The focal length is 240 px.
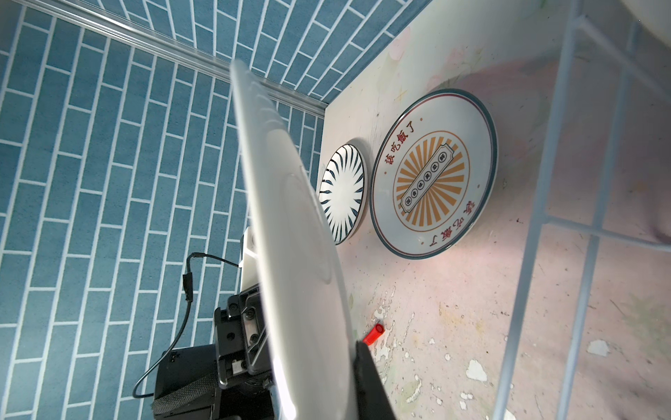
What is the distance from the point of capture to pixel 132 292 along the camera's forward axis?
52.7 centimetres

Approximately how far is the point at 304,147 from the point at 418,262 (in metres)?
0.529

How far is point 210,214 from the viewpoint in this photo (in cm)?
60.3

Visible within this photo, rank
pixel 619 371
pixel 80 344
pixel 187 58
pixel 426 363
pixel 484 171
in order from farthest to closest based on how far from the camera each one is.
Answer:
pixel 187 58, pixel 80 344, pixel 426 363, pixel 484 171, pixel 619 371

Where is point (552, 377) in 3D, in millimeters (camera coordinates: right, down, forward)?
(166, 115, 184)

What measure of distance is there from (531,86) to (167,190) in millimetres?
686

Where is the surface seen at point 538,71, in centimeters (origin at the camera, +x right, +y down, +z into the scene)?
(18.5, -13.1, 22.1)

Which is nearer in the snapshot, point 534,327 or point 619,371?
point 619,371

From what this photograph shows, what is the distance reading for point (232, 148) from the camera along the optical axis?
0.631 meters

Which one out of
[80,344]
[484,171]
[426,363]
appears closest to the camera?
[484,171]

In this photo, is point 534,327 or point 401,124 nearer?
point 534,327

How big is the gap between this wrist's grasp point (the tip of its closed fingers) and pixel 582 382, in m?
0.200

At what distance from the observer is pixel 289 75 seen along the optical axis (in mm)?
623

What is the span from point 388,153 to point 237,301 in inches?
11.32

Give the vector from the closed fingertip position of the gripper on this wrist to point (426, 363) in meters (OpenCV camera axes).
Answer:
(0.105, 0.112, 0.192)

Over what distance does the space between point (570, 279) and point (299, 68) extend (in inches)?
25.04

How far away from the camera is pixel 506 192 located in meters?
0.232

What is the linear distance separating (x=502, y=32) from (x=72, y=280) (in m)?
0.821

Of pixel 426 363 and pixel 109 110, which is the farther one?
pixel 109 110

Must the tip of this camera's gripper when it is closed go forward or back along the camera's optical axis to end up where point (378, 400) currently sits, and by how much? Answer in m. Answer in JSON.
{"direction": "back", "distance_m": 0.030}

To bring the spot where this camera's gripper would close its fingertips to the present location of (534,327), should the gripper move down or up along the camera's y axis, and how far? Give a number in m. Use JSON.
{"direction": "down", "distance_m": 0.034}

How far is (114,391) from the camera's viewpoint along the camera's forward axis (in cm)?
51.0

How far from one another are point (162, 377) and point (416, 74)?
0.470 metres

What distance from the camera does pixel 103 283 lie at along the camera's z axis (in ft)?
1.657

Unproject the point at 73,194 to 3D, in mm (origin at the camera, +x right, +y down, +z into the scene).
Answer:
(-554, -51, 487)

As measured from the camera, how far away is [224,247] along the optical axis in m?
0.616

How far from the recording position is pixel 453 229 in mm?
258
